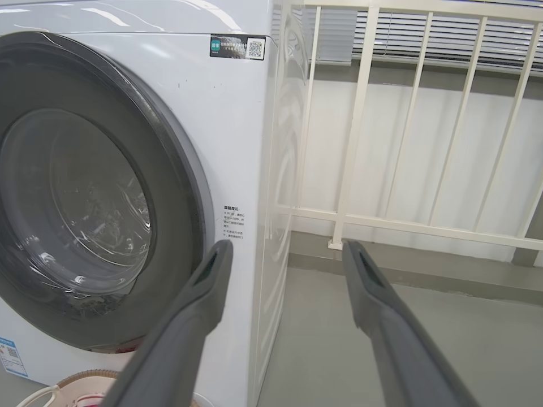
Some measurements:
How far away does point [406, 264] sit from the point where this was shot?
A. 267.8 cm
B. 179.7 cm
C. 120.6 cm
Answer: C.
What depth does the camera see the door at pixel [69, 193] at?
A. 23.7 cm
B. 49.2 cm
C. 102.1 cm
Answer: B.
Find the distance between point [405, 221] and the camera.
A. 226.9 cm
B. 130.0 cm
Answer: B.
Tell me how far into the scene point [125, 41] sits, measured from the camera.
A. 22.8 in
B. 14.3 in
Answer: B.
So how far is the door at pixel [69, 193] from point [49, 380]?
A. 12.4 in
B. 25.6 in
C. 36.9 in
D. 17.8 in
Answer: D.
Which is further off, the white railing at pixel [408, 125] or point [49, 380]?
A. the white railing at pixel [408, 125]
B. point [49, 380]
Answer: A.
